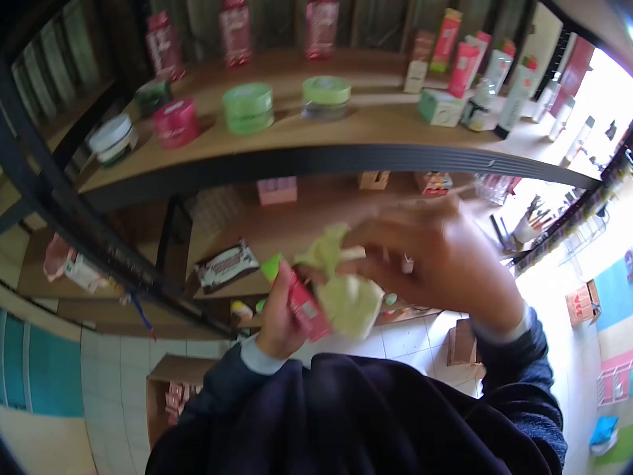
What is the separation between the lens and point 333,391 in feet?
0.760

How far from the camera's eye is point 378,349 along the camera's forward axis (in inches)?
48.42

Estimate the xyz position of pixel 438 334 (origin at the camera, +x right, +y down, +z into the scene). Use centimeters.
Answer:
(77.0, 60.7, 131.0)

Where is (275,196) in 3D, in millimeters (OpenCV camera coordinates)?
(-116, -118, 684)

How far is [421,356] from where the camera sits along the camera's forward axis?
1236 millimetres

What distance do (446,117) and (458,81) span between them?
0.313 feet

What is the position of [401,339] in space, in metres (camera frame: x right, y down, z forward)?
(0.508, 0.608, 1.308)

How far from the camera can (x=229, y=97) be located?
0.212 metres

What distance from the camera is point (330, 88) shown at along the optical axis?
0.737 ft

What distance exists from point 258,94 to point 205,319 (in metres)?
0.925

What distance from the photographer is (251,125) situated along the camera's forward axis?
0.226m

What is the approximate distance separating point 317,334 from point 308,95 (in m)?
0.276

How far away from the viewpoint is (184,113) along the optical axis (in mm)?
204

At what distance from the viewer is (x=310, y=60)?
0.376 meters

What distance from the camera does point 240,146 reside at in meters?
0.224

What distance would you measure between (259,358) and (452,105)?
1.326 ft
